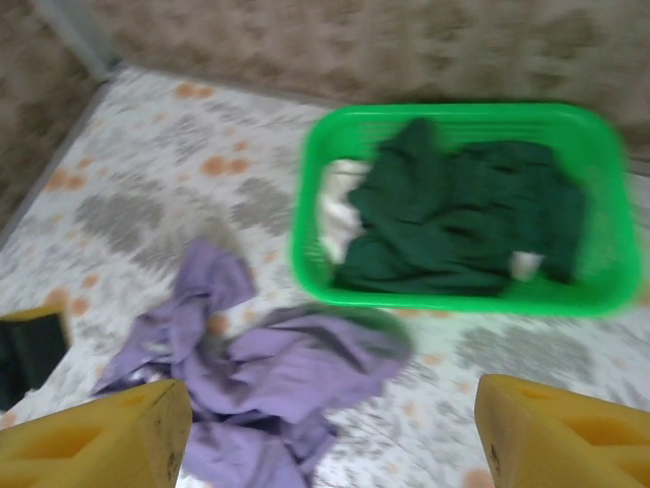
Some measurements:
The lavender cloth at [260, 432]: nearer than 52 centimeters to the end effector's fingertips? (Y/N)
Y
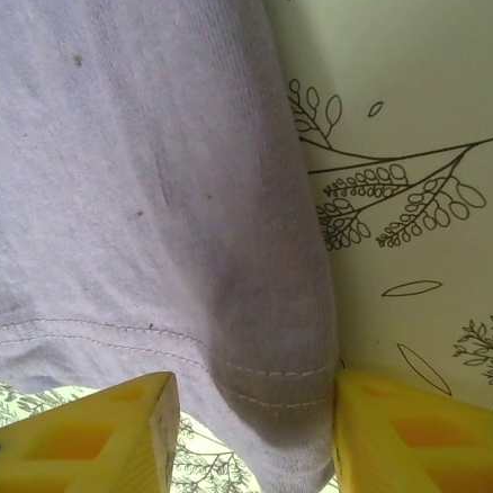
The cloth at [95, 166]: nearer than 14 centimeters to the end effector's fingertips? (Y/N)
Y
